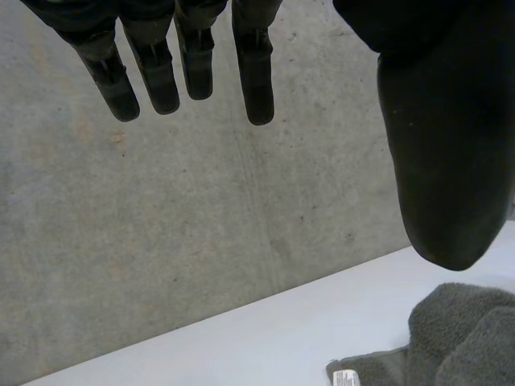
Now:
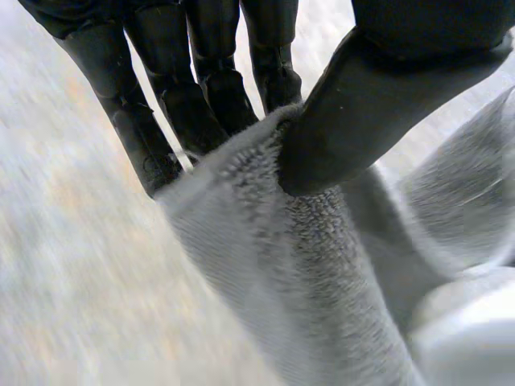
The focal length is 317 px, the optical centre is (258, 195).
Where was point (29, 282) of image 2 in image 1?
[6, 219]
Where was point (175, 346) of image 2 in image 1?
[122, 275]
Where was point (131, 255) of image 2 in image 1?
[89, 204]
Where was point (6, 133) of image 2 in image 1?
out of view
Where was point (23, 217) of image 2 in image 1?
out of view
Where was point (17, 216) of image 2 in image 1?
out of view
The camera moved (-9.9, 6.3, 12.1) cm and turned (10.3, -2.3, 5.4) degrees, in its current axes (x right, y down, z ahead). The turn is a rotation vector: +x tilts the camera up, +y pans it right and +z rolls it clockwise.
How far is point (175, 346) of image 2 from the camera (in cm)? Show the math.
In image 1: (122, 275)
Lens distortion: small
Corrected for the turn = (122, 275) rotated by (-10.3, 2.3, -5.4) degrees = (139, 350)
Disparity in x = 139 − 175 = -36 px
Pixels from centre = 139 − 258 = -119 px
Depth = (focal length × move right − pixels from centre × move ahead) / disparity = (317 × (-9.9) − (-119) × 12.1) / (-36) = (-3138.3 − (-1439.9)) / (-36) = -1698.4 / (-36) = 47.2 cm
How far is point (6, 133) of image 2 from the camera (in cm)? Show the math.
In image 1: out of view, so can't triangulate
Estimated depth ≈ 47.6 cm
